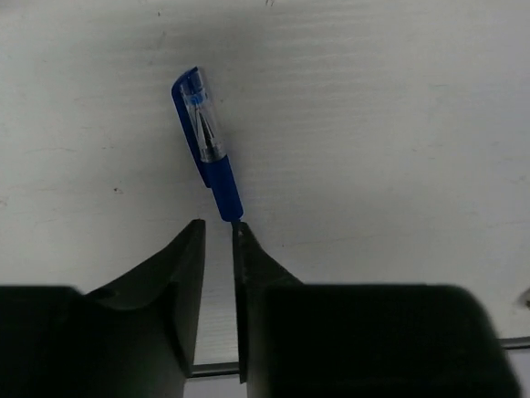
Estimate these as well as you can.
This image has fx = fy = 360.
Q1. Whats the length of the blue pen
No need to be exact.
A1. 7 cm

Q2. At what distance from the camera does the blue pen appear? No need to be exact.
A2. 14 cm

